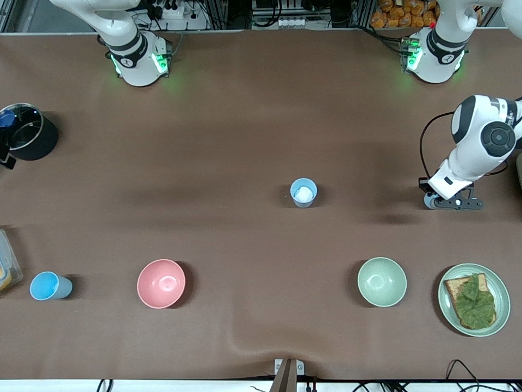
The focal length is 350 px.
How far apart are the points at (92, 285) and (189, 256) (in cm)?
29.1
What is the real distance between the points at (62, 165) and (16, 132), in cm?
21.3
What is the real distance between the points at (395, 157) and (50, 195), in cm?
112.5
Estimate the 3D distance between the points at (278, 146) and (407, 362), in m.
0.745
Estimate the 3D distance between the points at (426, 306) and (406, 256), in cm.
14.6
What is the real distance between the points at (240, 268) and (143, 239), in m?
0.317
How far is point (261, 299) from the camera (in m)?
1.019
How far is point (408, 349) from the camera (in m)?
0.965
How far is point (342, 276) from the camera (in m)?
1.034
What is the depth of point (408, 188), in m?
1.123
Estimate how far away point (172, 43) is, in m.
1.328
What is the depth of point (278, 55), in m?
1.301
